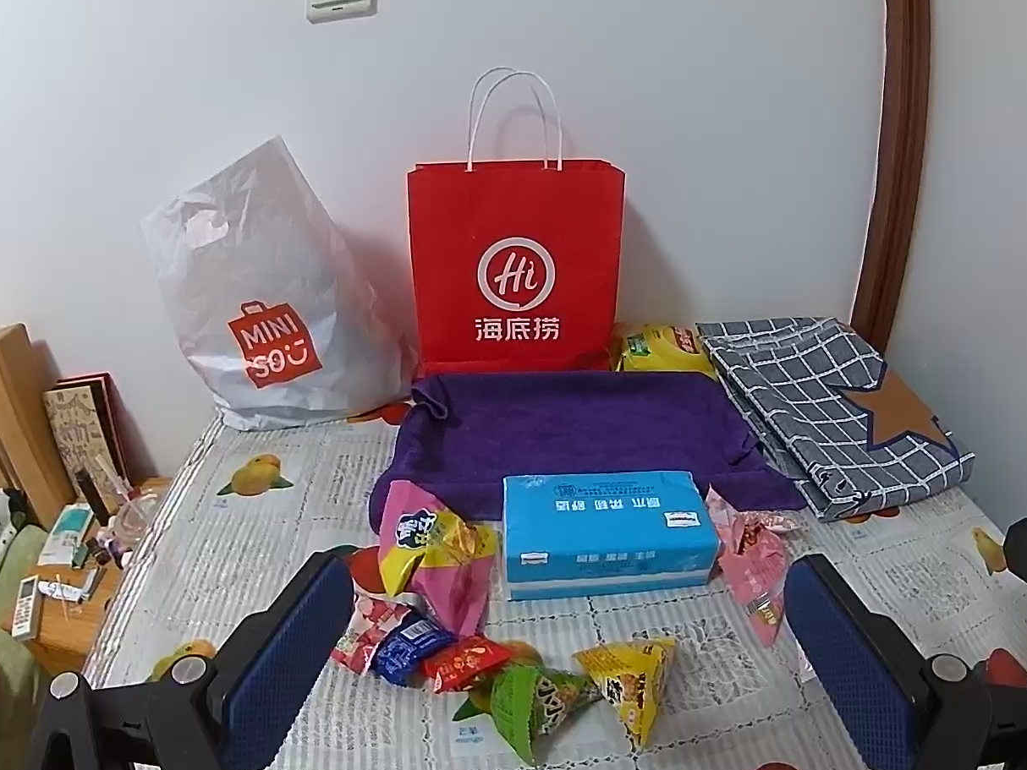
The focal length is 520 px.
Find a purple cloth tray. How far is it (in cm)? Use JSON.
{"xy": [579, 428], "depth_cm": 57.1}
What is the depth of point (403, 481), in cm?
40.0
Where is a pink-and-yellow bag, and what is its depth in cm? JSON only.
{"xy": [435, 558], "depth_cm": 34.0}
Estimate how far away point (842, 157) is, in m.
0.65
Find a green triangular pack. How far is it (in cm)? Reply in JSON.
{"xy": [533, 697], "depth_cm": 25.1}
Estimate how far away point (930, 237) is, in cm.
62.3
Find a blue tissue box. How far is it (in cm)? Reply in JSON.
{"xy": [609, 532], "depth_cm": 36.2}
